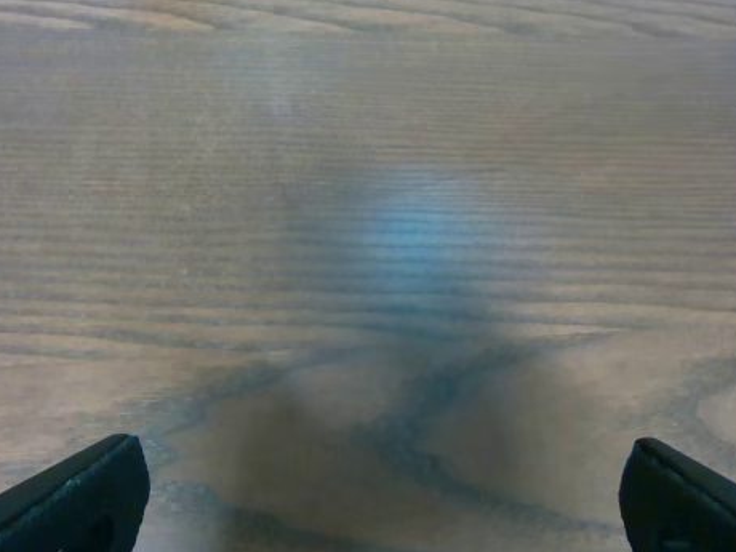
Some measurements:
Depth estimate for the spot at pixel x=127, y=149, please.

23.7 centimeters

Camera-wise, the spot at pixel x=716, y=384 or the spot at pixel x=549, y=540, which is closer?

The spot at pixel x=549, y=540

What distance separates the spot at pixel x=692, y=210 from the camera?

24.3 centimeters

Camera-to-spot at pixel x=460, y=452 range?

18.6 centimeters

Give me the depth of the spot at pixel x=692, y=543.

7.4 centimeters

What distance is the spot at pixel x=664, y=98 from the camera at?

27.7 centimeters

